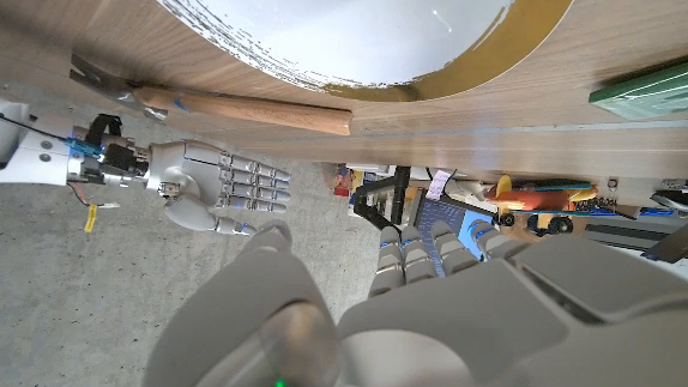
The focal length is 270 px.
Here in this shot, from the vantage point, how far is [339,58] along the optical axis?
25.5 centimetres

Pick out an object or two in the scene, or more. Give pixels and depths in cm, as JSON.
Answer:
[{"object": "plate", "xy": [372, 31], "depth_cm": 21.0}, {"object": "sticks", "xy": [246, 106], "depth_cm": 41.4}]

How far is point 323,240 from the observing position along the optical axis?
1342 mm

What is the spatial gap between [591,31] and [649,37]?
3.4 centimetres

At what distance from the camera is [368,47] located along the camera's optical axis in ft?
0.749

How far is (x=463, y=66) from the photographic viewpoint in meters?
0.218

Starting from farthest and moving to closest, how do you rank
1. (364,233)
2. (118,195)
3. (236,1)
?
(364,233), (118,195), (236,1)

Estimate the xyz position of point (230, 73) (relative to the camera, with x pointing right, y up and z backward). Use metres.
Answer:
(-0.139, 0.136, -0.352)

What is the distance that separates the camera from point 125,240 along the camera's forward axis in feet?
2.589

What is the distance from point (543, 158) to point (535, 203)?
1.375ft

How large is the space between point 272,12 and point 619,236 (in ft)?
6.641

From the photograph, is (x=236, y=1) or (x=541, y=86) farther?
(x=541, y=86)

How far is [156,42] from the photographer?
30.7cm

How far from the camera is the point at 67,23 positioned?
0.308m

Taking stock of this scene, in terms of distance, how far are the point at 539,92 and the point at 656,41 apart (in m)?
0.084

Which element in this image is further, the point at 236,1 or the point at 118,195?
the point at 118,195

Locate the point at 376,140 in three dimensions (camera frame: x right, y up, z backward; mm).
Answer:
(66, 93, -523)

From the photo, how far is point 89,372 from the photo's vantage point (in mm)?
743
